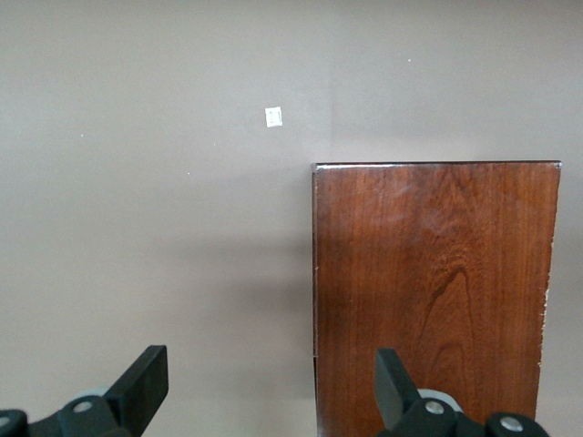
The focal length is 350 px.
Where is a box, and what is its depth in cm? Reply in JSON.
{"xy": [433, 291], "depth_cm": 38.8}
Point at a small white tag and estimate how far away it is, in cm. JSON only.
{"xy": [273, 116], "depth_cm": 56.5}
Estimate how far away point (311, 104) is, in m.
0.561
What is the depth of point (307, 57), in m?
0.550
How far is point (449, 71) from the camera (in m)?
0.550
